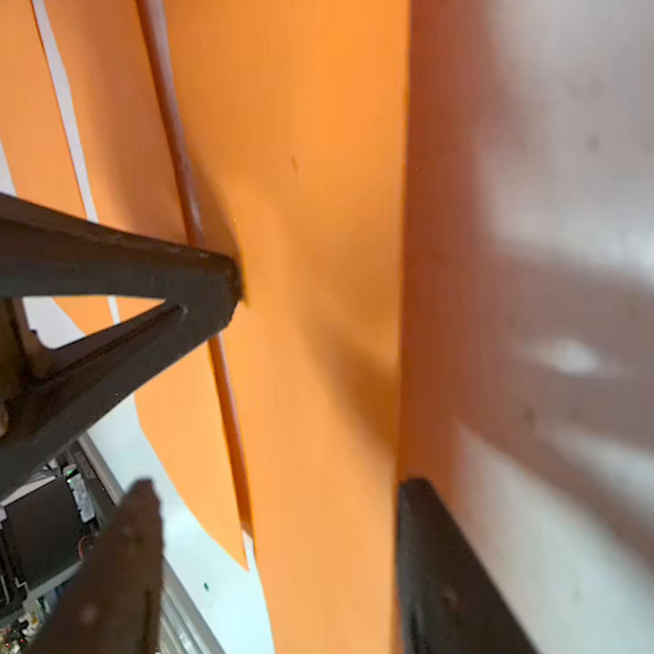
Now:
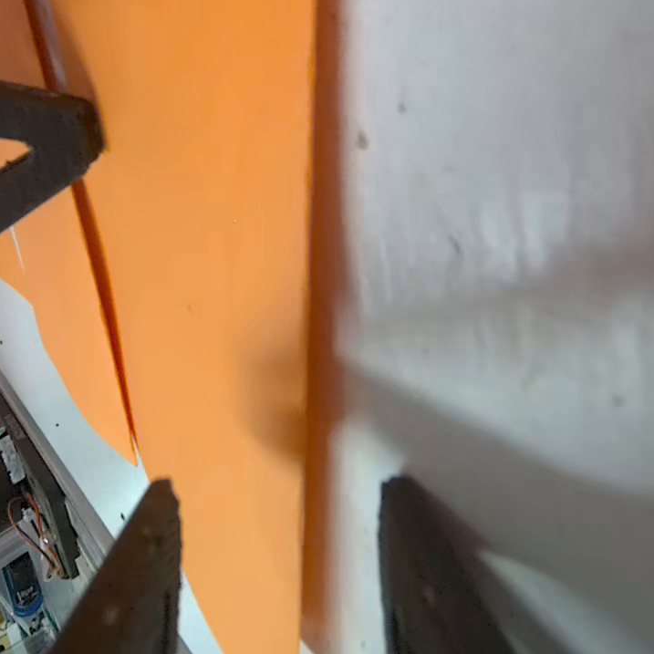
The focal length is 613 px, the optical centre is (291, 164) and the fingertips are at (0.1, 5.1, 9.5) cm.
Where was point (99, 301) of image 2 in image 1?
[223, 423]
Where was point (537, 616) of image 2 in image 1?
out of view
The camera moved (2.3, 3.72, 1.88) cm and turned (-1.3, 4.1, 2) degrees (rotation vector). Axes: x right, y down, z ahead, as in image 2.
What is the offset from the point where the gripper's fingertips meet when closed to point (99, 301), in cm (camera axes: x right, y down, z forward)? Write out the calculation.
In image 1: (223, 423)
Lens distortion: small, but non-square pixels can throw off triangulation
Depth by eye ≈ 19.4 cm
Right of the camera ≈ -6.0 cm
Down from the camera ≈ 4.0 cm
Offset = (right, down, depth) − fingertips = (-6.0, 4.0, 19.4) − (0.1, 5.1, 9.5) = (-6.1, -1.1, 9.9) cm
Would closing now pinch that exact spot? no
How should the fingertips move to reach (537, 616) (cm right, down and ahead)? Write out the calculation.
In image 1: out of view, so can't triangulate
Depth by eye ≈ 7.9 cm
Right of the camera ≈ 3.2 cm
Down from the camera ≈ 5.5 cm
Offset = (right, down, depth) − fingertips = (3.2, 5.5, 7.9) − (0.1, 5.1, 9.5) = (3.1, 0.4, -1.6) cm
Would closing now pinch that exact spot? maybe
